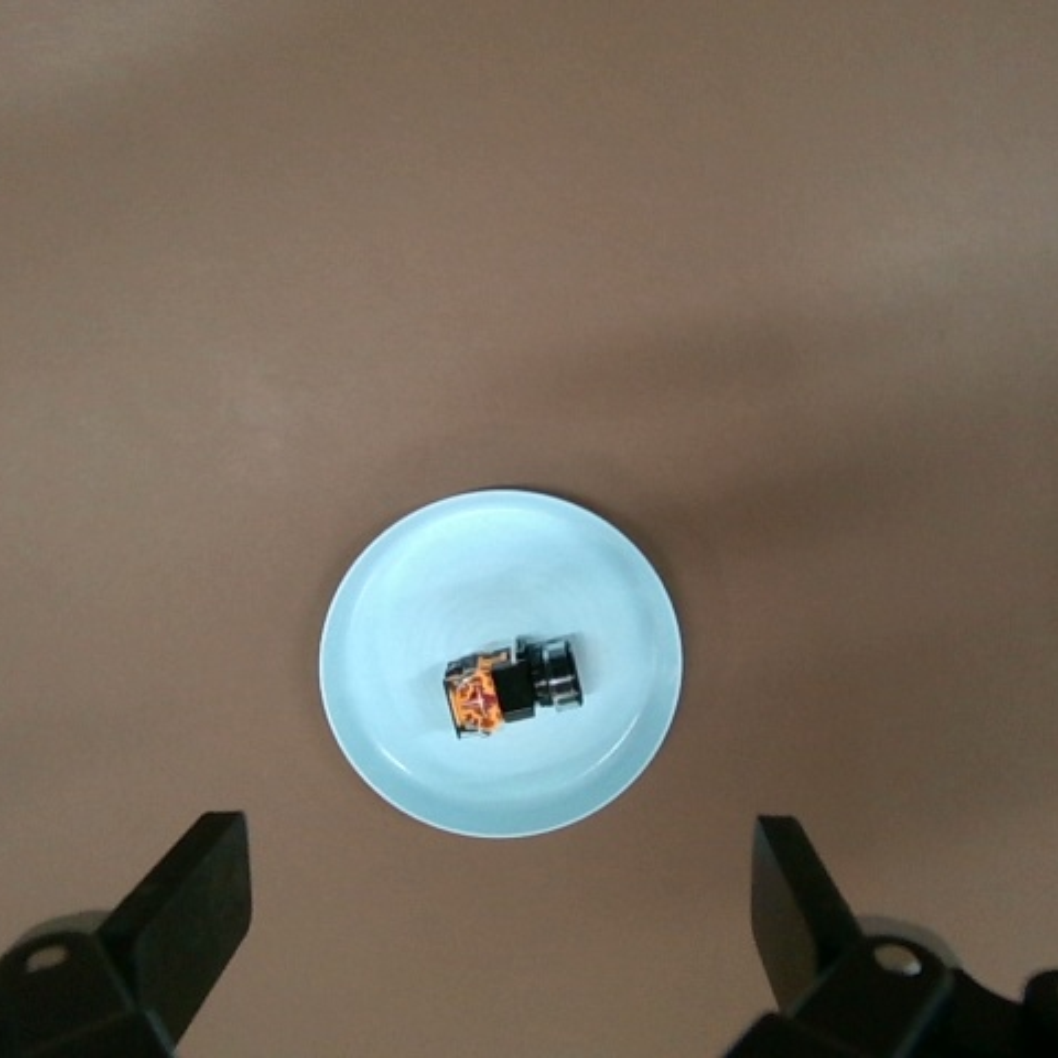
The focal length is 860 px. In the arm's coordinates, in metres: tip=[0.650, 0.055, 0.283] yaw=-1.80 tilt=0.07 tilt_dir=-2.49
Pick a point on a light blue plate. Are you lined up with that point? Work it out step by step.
Light blue plate: pixel (477, 571)
Spot straight below the gripper: (506, 588)
Offset right in the picture ≈ -0.015 m
Offset up in the picture ≈ 0.010 m
Picture right, in the arm's axes = (cos(yaw), sin(yaw)) = (cos(-1.80), sin(-1.80)) = (-0.227, -0.974)
Picture up, in the arm's axes = (-sin(yaw), cos(yaw)) = (0.974, -0.227)
Move = offset right × picture right + offset up × picture up = -0.015 × (-0.227, -0.974) + 0.010 × (0.974, -0.227) = (0.013, 0.012) m
Target = tip + move = (0.650, 0.055) + (0.013, 0.012) = (0.663, 0.067) m
Distance to move = √(0.013² + 0.012²) = 0.018 m
Lined up (within 0.02 m)? 0.018 < 0.02, so yes
